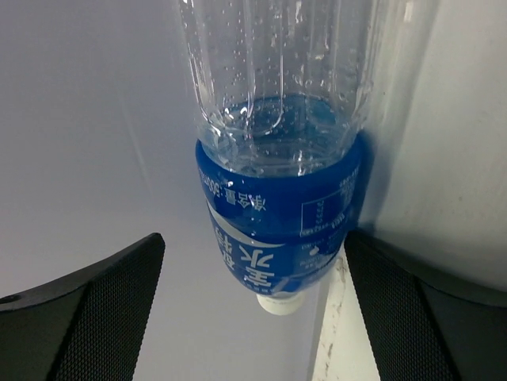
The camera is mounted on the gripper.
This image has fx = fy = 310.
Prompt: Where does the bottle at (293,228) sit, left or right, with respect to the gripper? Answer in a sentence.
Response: In this image, the bottle at (293,228) sits on the gripper's right.

